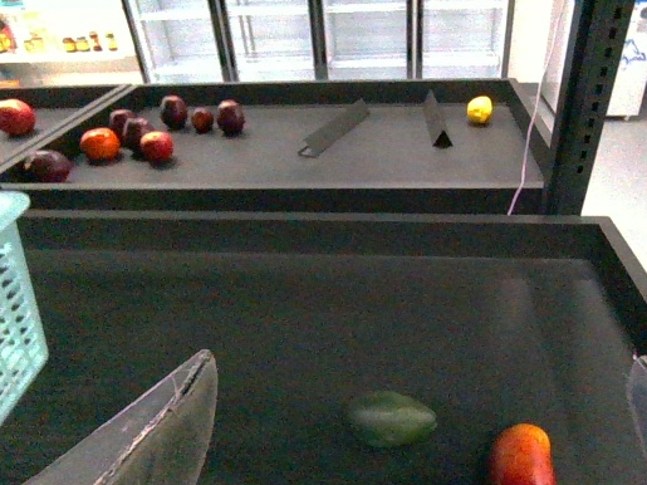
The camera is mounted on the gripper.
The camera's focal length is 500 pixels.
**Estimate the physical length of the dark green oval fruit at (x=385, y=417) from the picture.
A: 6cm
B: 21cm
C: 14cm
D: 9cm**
D

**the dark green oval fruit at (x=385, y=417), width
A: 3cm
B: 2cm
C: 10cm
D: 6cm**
D

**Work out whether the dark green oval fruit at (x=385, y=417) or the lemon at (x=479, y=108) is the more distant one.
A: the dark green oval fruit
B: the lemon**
B

